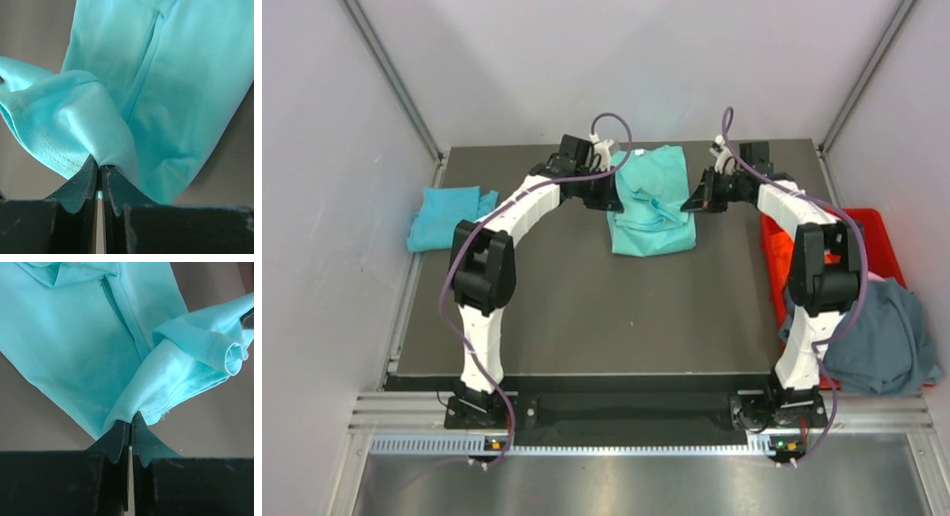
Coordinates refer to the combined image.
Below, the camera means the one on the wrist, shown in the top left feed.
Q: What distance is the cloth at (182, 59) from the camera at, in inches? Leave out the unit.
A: 8.3
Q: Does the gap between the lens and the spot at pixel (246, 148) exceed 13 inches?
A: nope
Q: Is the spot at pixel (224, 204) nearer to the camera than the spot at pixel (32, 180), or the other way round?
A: spot at pixel (224, 204)
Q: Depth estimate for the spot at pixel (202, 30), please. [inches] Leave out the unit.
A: 7.8
